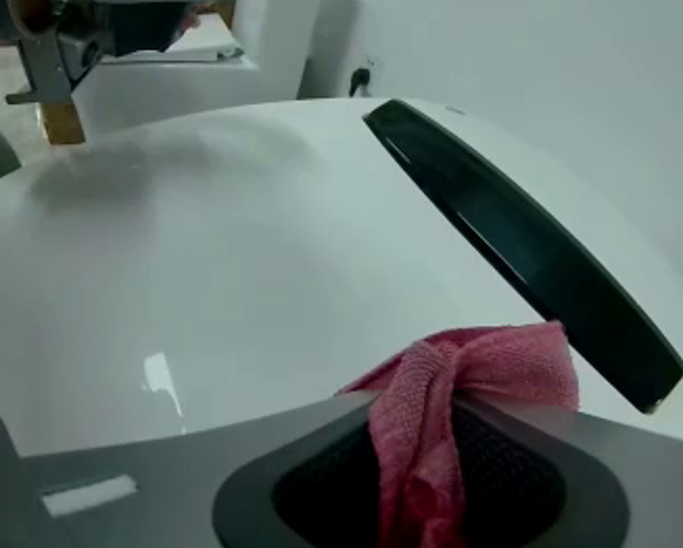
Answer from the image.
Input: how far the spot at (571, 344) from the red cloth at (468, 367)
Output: about 10.1 cm
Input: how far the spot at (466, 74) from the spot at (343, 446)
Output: about 50.9 cm
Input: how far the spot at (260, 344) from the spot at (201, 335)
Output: about 2.7 cm
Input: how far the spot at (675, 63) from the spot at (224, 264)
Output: about 42.6 cm
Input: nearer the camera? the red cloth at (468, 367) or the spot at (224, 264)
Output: the red cloth at (468, 367)
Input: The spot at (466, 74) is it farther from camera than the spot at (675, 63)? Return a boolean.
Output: true
